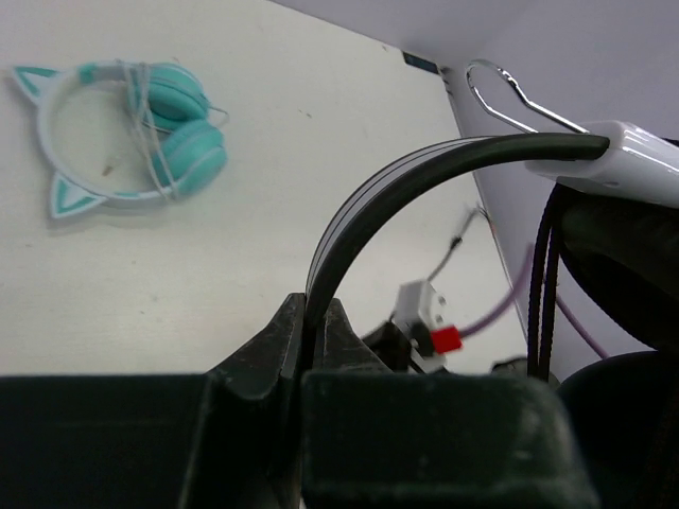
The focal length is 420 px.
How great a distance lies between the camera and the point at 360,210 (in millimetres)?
117

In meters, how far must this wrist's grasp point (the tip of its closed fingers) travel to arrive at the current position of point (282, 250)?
0.41

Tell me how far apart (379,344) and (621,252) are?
250mm

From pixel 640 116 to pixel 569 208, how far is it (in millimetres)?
708

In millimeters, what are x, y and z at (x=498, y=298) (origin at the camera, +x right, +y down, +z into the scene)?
(314, 75, 782)

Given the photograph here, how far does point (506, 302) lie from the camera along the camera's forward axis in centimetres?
79.3

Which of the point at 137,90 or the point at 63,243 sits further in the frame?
the point at 137,90

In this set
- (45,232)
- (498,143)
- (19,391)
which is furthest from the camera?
(45,232)

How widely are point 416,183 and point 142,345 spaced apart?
0.40m

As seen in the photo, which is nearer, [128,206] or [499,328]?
[128,206]

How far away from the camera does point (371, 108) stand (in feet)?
2.47

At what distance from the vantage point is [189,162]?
0.45 m

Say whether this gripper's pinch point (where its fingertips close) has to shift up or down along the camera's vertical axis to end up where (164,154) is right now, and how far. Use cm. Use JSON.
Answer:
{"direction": "up", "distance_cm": 12.7}

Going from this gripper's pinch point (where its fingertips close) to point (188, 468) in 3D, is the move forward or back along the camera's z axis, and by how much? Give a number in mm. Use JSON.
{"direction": "back", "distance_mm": 113}

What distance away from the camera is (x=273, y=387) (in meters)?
0.07

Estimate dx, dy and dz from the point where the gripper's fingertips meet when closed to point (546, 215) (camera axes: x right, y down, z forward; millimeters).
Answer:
(93, -34, 19)

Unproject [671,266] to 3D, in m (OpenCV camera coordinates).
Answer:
(0.104, 0.003, 0.126)

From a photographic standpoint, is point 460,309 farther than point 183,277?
Yes

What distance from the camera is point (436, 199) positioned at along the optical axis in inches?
30.38

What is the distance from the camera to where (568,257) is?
0.557 ft

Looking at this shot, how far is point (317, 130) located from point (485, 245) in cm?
39.8

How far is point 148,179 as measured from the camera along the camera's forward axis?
48.1 cm

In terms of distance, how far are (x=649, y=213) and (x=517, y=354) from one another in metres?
0.70

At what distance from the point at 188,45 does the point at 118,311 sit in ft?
1.25

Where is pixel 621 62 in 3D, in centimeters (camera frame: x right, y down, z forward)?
(49.5, -33.6, 70.3)

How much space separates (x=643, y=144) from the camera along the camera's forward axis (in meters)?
0.12

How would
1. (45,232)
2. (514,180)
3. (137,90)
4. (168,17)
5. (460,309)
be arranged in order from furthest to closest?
(514,180) → (460,309) → (168,17) → (137,90) → (45,232)
